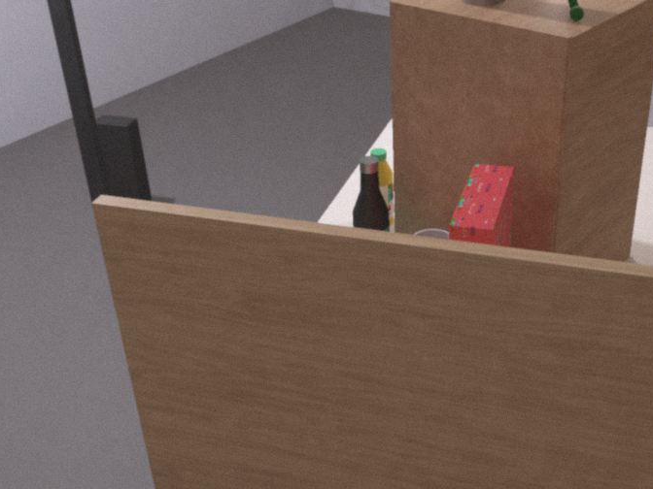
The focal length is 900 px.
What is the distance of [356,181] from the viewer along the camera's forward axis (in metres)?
1.859

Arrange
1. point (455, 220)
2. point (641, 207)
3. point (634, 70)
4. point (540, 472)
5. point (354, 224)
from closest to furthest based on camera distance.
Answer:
point (540, 472), point (455, 220), point (634, 70), point (354, 224), point (641, 207)

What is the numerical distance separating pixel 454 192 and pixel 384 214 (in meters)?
0.117

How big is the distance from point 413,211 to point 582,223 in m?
0.279

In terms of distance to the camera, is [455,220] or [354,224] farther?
[354,224]

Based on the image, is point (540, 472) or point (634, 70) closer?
point (540, 472)

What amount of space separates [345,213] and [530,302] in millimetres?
880

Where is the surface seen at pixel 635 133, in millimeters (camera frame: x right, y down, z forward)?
(483, -174, 1407)

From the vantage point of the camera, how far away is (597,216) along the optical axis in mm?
1404

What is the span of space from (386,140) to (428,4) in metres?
0.706

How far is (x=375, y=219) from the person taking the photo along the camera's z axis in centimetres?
144.0

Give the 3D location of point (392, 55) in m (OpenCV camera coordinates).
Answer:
(0.101, -0.292, 1.394)

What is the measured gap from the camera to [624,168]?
1.418 metres

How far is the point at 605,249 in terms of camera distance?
4.826 feet

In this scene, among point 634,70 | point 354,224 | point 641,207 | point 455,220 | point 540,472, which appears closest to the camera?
point 540,472

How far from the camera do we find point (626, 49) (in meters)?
1.289

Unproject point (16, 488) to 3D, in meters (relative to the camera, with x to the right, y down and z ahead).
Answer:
(-0.831, 0.654, 2.408)

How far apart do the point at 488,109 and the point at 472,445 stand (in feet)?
1.702

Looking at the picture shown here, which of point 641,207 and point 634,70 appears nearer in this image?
point 634,70

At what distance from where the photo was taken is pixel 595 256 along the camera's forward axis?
4.752 ft

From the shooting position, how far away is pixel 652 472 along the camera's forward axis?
3.101 ft

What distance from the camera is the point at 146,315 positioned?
108.6 centimetres

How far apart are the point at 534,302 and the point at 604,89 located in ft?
1.697
